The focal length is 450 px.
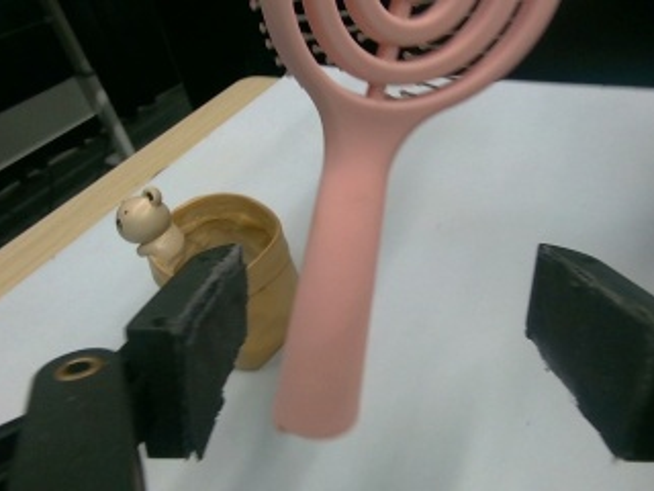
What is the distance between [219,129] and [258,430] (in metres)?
0.361

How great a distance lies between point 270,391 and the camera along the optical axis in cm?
25.3

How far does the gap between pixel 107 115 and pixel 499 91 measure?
169.8cm

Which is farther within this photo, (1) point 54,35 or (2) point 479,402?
(1) point 54,35

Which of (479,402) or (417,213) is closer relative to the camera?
(479,402)

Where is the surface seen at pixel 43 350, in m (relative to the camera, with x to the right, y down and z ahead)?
(-0.187, 0.070, 0.302)

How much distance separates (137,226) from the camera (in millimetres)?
226

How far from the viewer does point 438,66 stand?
0.393 feet

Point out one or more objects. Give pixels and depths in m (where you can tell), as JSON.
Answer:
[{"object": "small tan cup", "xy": [246, 269]}, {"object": "hairbrush", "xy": [334, 287], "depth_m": 0.137}]

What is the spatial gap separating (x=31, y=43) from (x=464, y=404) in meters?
1.834

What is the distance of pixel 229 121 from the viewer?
515mm

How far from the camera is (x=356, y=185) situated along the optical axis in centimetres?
13.5

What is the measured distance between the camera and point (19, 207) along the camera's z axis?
5.823 feet

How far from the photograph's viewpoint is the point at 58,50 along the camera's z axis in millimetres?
1597

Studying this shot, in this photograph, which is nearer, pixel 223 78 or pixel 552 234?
pixel 552 234

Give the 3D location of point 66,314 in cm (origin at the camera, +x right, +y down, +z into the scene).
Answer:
(-18.5, 4.9, 32.4)

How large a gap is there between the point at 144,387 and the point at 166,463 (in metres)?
0.195

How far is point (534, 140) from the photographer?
399 millimetres
